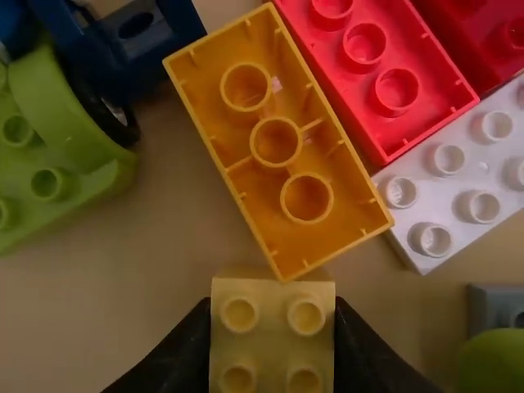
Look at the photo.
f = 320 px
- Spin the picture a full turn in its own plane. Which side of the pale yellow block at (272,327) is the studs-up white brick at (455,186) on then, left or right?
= right
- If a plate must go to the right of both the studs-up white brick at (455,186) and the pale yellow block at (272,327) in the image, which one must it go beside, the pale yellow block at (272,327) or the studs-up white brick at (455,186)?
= the studs-up white brick
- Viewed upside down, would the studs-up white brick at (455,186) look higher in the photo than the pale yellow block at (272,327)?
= no
